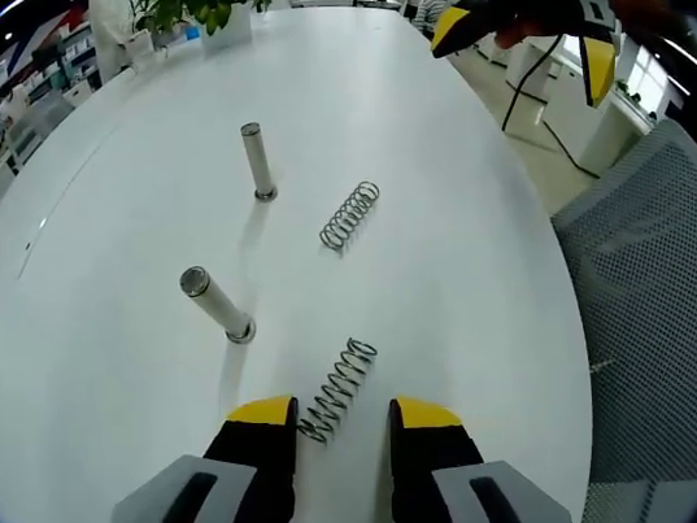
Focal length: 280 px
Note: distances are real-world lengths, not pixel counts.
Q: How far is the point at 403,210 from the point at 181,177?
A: about 19.2 cm
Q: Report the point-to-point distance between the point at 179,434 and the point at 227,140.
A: about 24.7 cm
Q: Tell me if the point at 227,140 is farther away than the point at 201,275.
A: yes
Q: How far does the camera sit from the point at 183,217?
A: about 17.9 cm
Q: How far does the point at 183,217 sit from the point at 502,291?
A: about 22.9 cm
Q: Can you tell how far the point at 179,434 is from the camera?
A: about 10.3 cm
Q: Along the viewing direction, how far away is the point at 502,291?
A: about 15.4 cm
